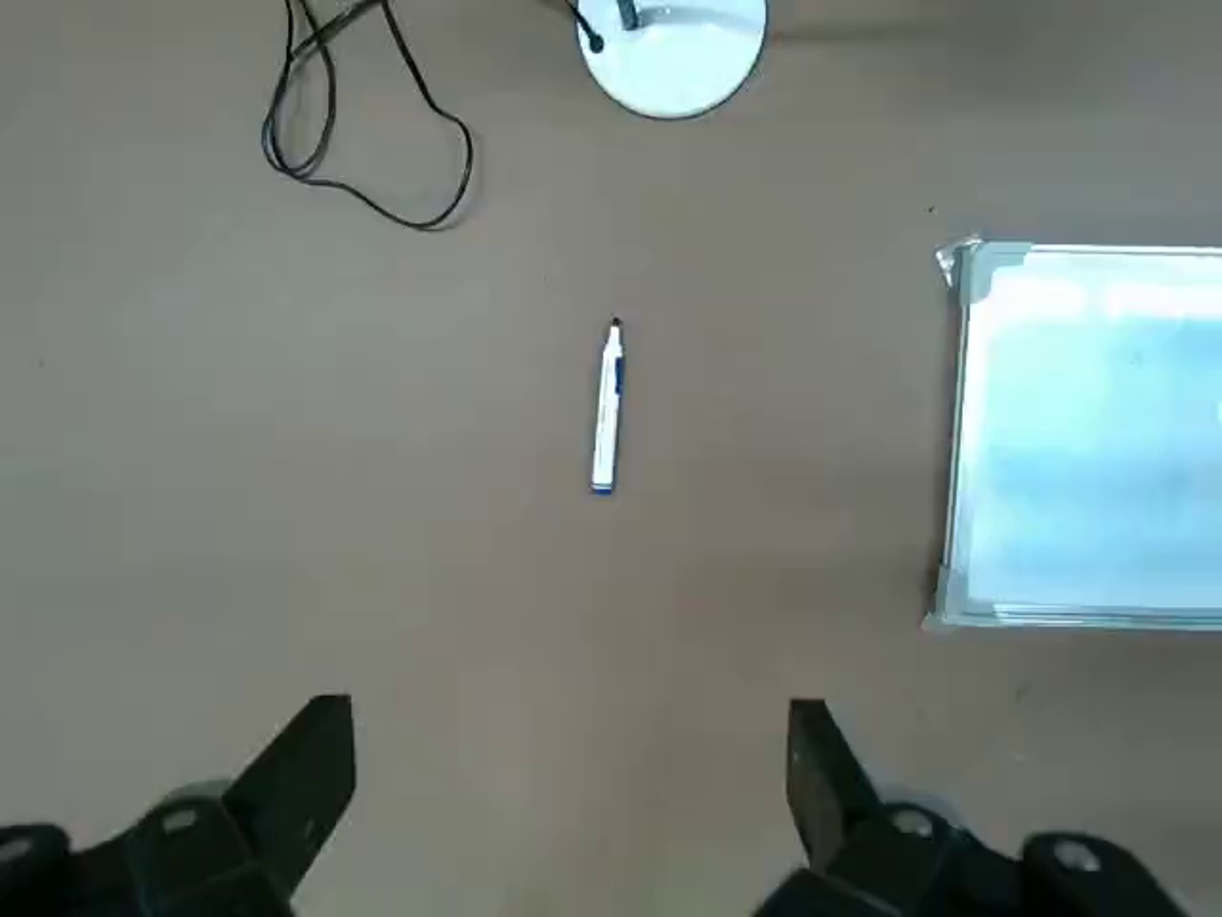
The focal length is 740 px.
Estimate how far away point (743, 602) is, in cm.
59.9
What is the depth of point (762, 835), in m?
0.619
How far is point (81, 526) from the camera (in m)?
0.611
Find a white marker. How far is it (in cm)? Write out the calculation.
Position in the image: (613, 354)
Edges: (601, 493), (616, 320)
Size in the image = √((616 − 601)² + (493 − 320)²) = 174 px
Physical size ≈ 13.5 cm
Distance from the camera = focal length × physical size ÷ size in the image = 740 × 13.5 ÷ 174 = 57.4 cm
